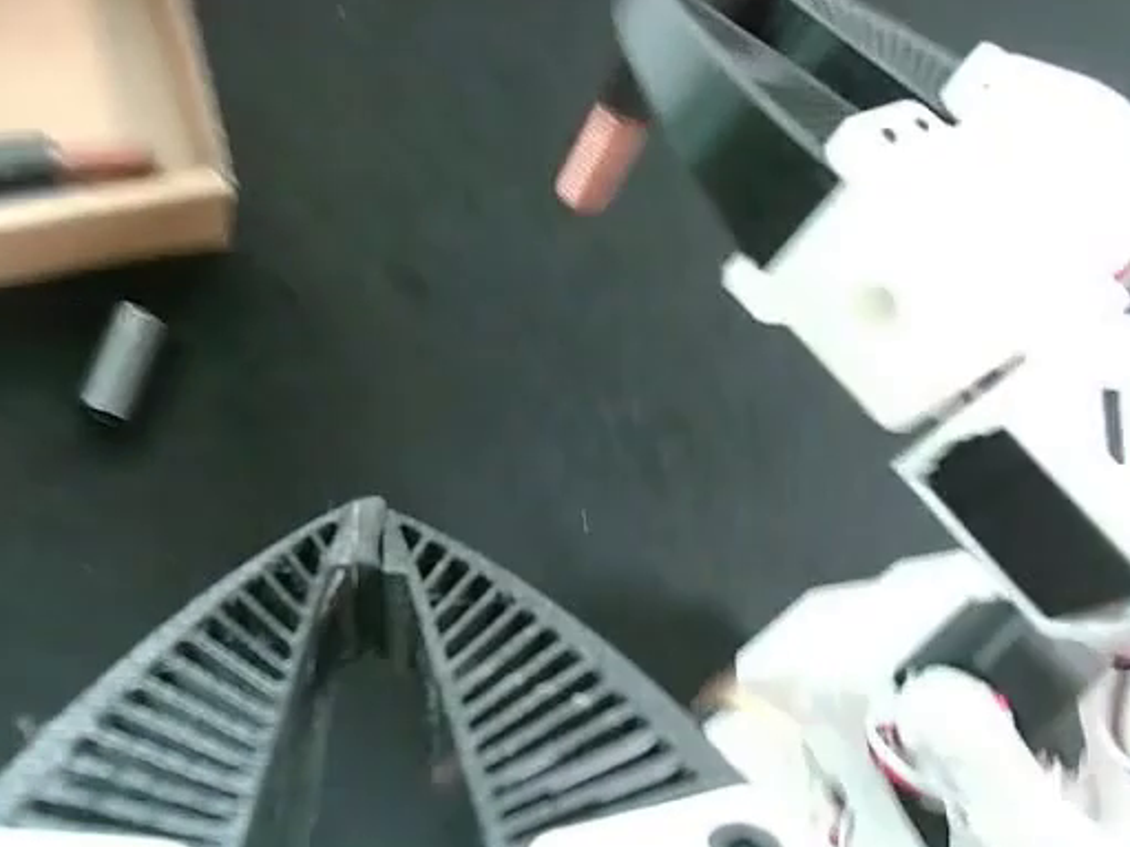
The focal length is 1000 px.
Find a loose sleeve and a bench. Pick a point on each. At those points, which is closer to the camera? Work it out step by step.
Loose sleeve: pixel (124, 359), depth ~ 31.6 cm
Bench: pixel (445, 323), depth ~ 34.8 cm
Compare the depths: 31.6 < 34.8
Closer to the camera: loose sleeve
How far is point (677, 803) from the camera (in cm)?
7.9
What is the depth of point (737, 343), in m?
0.37
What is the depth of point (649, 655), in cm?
32.7
